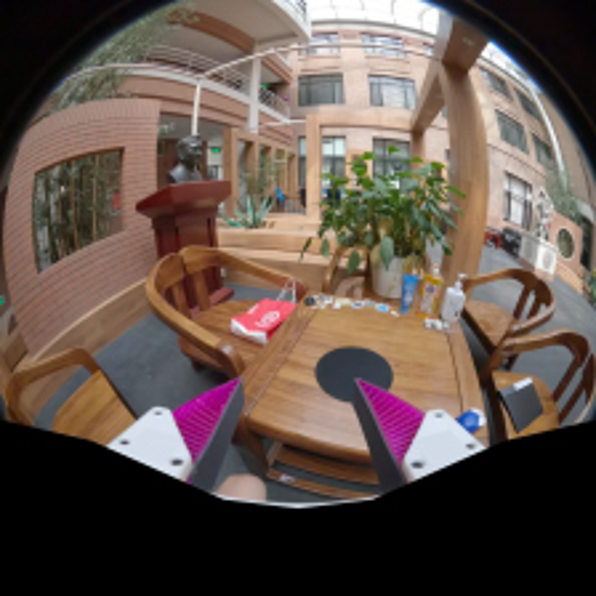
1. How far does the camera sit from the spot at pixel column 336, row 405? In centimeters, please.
Maybe 50.3 cm.
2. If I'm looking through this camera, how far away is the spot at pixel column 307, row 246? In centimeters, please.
Roughly 140.0 cm from the viewpoint.
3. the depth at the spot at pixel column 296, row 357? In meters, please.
Somewhere near 0.659 m.
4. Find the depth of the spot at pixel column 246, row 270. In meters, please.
1.273 m from the camera.
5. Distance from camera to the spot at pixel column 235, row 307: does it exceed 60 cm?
Yes.
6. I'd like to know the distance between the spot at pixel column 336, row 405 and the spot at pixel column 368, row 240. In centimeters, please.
About 90.8 cm, straight-line.
